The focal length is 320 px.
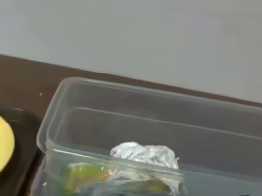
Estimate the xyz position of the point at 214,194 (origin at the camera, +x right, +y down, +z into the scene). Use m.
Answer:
(0.066, 0.078, 0.271)

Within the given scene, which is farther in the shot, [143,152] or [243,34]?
[243,34]

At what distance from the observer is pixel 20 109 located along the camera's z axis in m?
0.43

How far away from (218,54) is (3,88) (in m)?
0.38

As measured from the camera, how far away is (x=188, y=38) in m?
0.59

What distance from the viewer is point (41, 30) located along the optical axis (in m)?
0.59

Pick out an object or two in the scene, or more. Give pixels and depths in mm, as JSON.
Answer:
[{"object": "wrapper", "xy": [127, 170], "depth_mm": 276}]

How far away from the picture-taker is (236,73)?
2.044ft

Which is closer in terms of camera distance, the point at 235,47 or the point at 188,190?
the point at 188,190

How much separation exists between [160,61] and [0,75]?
0.961 feet

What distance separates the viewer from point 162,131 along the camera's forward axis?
1.194 feet

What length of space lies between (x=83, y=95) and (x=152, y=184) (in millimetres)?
116

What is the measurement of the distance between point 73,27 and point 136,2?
12.3cm

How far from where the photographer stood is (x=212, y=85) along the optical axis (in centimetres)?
63.5

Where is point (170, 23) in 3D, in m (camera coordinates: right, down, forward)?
(0.065, -0.130, 0.583)

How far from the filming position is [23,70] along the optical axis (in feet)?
1.84

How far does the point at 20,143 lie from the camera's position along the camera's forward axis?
375 mm

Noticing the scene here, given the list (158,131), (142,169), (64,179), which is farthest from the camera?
(158,131)
